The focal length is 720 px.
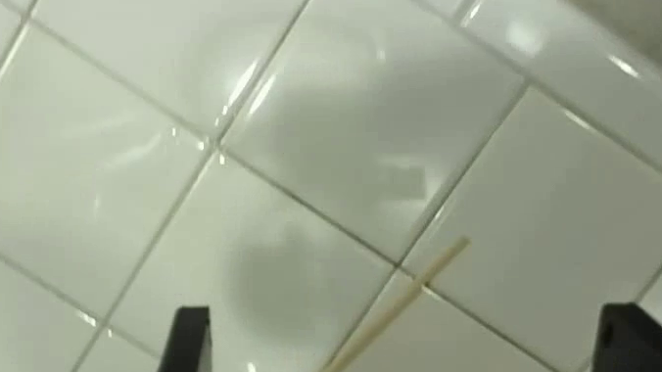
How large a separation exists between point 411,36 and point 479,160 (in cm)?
6.9

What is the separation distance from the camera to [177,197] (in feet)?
1.182

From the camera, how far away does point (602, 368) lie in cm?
15.9

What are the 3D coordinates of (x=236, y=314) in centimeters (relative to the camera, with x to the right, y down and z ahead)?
(-4.9, 6.7, 36.7)

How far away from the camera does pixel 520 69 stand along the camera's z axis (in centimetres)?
36.0

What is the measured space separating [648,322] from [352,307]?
0.750ft

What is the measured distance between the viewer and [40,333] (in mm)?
365

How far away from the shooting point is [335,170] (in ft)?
1.185

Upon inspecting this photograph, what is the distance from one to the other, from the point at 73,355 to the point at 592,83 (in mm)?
296

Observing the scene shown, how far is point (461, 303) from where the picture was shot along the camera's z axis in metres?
0.369

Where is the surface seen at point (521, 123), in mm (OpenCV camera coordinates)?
(92, -30, 362)

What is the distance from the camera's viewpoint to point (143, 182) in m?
0.359

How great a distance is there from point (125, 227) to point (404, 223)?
142mm

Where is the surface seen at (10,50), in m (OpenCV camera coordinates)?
(-0.159, -0.067, 0.350)

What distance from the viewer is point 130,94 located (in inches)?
13.96

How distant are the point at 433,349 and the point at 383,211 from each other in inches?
3.03

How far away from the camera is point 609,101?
36.2 centimetres

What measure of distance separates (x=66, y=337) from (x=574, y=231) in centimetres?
26.6
